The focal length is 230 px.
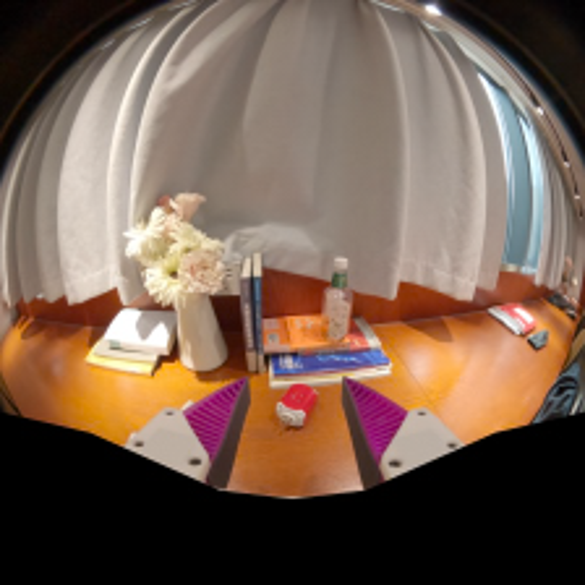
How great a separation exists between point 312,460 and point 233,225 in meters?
0.550

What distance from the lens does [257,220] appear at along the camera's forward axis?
22.15 inches

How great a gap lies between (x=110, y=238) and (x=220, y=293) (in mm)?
315

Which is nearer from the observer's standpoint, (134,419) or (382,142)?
(134,419)

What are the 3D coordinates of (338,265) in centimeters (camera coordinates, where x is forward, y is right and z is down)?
(48.2, 9.7, -5.7)

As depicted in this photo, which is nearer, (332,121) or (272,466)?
(272,466)

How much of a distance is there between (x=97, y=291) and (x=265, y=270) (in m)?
0.507

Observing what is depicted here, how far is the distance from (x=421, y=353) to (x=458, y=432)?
28.5 cm

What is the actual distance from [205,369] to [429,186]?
76.7 cm

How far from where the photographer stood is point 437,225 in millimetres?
534

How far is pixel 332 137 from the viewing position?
1.517 ft

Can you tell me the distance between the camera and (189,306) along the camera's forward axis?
0.457 meters

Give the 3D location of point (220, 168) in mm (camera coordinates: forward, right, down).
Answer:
(473, -174, -297)

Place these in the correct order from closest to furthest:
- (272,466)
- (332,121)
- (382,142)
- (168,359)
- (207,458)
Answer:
(207,458), (272,466), (382,142), (332,121), (168,359)

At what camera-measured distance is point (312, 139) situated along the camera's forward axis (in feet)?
1.553

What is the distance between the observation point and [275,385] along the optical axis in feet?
1.544

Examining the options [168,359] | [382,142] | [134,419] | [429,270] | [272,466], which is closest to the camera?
[272,466]

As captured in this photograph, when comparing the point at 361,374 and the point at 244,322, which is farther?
the point at 361,374

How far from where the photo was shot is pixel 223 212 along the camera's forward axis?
53.7 cm

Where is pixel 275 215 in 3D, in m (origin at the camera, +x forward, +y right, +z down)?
(0.562, -0.045, -0.196)

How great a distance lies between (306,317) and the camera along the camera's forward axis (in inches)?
25.43

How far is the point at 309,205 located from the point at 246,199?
16.0 centimetres

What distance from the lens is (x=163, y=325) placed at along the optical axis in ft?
1.803
